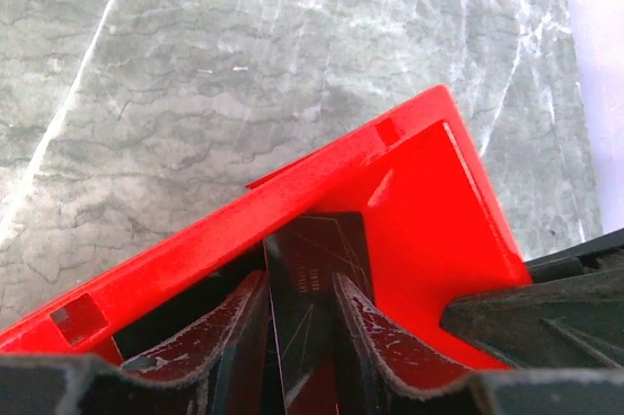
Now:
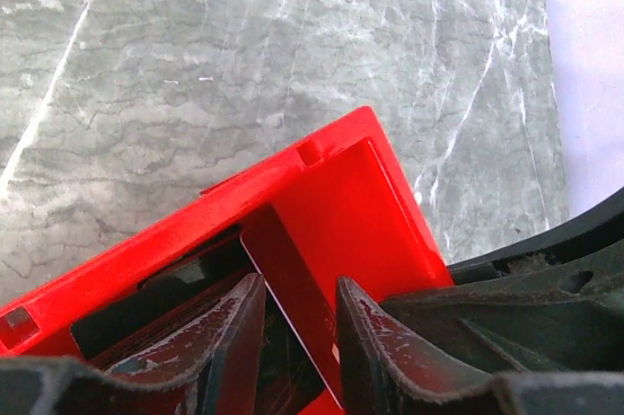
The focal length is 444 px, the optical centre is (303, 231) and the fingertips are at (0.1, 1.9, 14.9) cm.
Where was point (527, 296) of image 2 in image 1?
out of view
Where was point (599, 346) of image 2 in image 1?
out of view
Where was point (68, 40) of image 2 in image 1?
[97, 23]
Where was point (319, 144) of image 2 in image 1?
[396, 125]
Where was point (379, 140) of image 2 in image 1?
[455, 123]
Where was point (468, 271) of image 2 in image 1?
[549, 267]
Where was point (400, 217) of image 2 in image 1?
[477, 209]
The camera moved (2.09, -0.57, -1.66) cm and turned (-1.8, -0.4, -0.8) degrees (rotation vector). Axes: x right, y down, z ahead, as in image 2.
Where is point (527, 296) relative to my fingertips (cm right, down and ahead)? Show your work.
In image 1: out of view, so can't triangulate
Depth by eye ≈ 13.3 cm
Right of the camera = (x − centre x) × depth / focal length = (527 − 303) × 13.3 / 444 = 6.7 cm
Down from the camera = (y − centre y) × depth / focal length = (296 − 231) × 13.3 / 444 = 1.9 cm
Offset = (right, down, depth) − fingertips = (6.7, 1.9, 13.3) − (0.1, 1.9, 14.9) = (6.6, 0.0, -1.6) cm
If I closed now, would that point be between the fingertips? no
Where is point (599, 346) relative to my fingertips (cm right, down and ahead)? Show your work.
In image 1: out of view, so can't triangulate
Depth by eye ≈ 12.9 cm
Right of the camera = (x − centre x) × depth / focal length = (599 − 303) × 12.9 / 444 = 8.6 cm
Down from the camera = (y − centre y) × depth / focal length = (346 − 231) × 12.9 / 444 = 3.3 cm
Offset = (right, down, depth) − fingertips = (8.6, 3.3, 12.9) − (0.1, 1.9, 14.9) = (8.5, 1.4, -2.0) cm
If I closed now, would that point be between the fingertips? no
